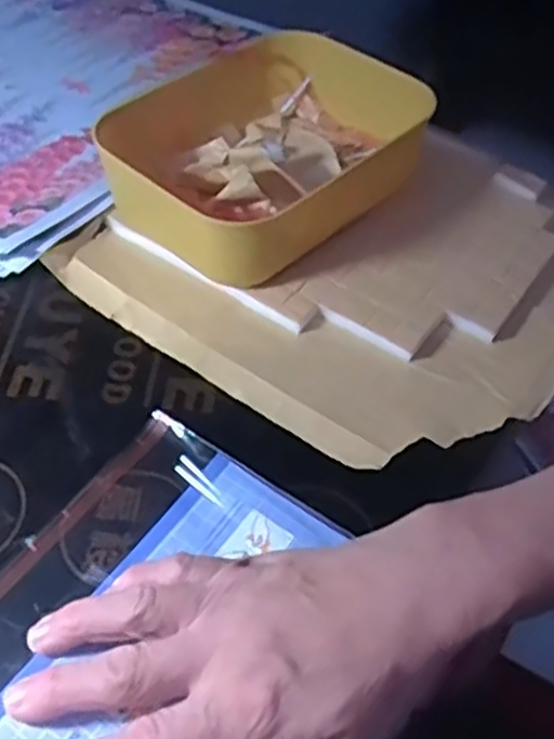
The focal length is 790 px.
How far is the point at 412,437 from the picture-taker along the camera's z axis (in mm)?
402

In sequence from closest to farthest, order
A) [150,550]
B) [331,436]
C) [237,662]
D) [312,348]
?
[237,662] < [150,550] < [331,436] < [312,348]

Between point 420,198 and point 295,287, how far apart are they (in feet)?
0.33

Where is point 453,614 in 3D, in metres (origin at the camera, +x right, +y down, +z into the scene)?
(0.064, 0.088, 0.286)

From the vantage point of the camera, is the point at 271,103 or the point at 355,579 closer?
the point at 355,579

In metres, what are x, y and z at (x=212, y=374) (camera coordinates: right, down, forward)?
(-0.035, 0.003, 0.424)

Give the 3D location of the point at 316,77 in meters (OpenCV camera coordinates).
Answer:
(0.027, -0.201, 0.546)

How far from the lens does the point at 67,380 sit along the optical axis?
1.367 feet

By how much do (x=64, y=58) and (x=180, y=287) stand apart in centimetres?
27.2

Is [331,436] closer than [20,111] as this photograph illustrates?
Yes

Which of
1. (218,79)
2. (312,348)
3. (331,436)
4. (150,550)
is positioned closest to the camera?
(150,550)

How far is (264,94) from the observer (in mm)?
546

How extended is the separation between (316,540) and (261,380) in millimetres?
98

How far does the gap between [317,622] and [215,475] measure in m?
0.11

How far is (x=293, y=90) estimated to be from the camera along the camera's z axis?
550 mm

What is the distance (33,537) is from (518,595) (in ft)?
0.69

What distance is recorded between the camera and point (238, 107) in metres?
0.54

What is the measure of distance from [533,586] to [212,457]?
0.531ft

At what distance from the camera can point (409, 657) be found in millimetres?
283

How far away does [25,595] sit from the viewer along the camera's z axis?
0.34 m

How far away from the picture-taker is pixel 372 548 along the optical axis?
31.0 centimetres

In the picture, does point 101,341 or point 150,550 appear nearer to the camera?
point 150,550

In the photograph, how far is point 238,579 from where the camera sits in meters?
0.32
